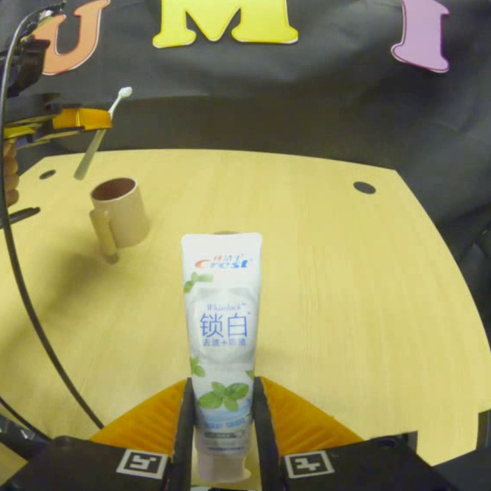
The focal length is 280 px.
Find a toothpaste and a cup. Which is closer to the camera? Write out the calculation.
Toothpaste: at (221, 323), depth: about 11.5 cm
Cup: at (120, 208), depth: about 38.5 cm
Comparison: 11.5 < 38.5
Closer to the camera: toothpaste
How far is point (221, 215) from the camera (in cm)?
48.4
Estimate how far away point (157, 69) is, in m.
0.53
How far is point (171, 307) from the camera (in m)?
0.35
